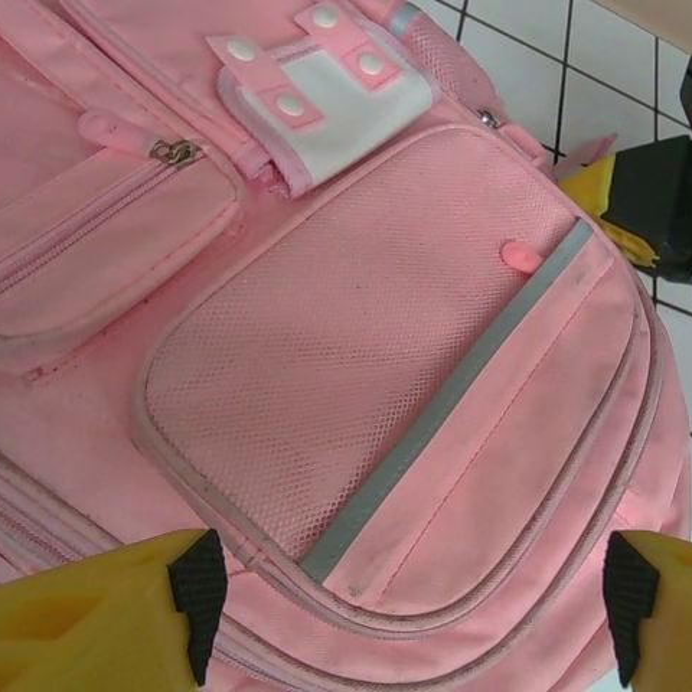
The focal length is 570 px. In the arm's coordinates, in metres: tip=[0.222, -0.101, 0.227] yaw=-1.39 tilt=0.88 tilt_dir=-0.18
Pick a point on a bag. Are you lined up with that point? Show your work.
Bag: pixel (284, 299)
Going straight down, the gripper lands at: (290, 555)
Offset right in the picture ≈ -0.007 m
Offset up in the picture ≈ 0.089 m
Picture right, in the arm's axes = (cos(yaw), sin(yaw)) = (cos(-1.39), sin(-1.39)) = (0.180, -0.984)
Picture up, in the arm's axes = (-sin(yaw), cos(yaw)) = (0.984, 0.180)
Move = offset right × picture right + offset up × picture up = -0.007 × (0.180, -0.984) + 0.089 × (0.984, 0.180) = (0.086, 0.023) m
Goal = tip + move = (0.222, -0.101) + (0.086, 0.023) = (0.308, -0.078) m
Distance to move = √(0.086² + 0.023²) = 0.089 m
Lined up (within 0.02 m)? 0.089 ≥ 0.02, so no
